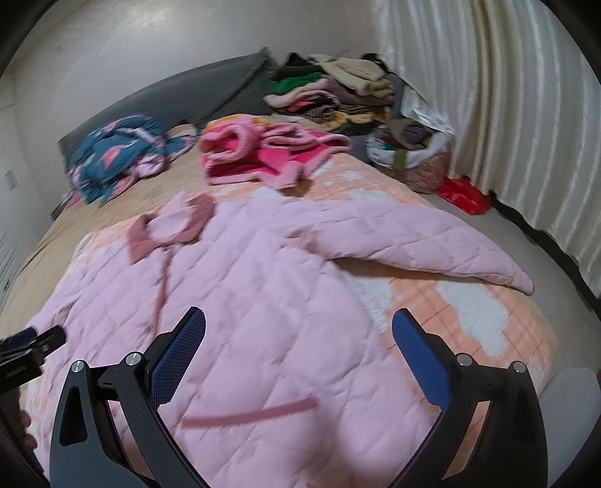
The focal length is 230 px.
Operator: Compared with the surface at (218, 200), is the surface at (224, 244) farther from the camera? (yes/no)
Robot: No
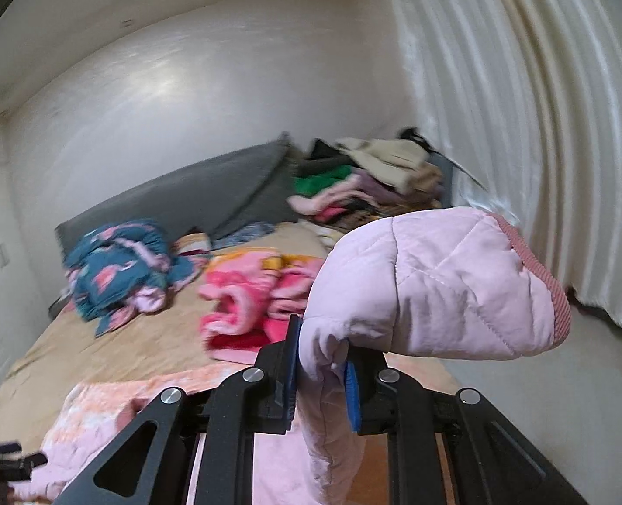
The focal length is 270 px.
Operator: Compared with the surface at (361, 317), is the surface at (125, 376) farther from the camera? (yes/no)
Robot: Yes
